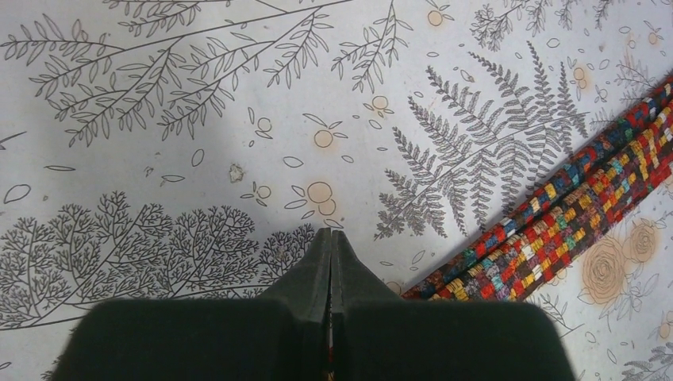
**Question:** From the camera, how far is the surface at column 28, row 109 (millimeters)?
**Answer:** Close to 117 millimeters.

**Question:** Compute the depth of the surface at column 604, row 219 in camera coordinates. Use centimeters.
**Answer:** 19.8 centimeters, roughly.

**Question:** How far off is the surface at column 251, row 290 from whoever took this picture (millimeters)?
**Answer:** The depth is 143 millimeters.

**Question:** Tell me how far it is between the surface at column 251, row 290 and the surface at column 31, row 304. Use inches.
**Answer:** About 3.0 inches.

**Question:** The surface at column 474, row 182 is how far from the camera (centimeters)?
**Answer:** It's roughly 18.1 centimeters from the lens.

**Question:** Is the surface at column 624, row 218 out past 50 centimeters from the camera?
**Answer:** No.

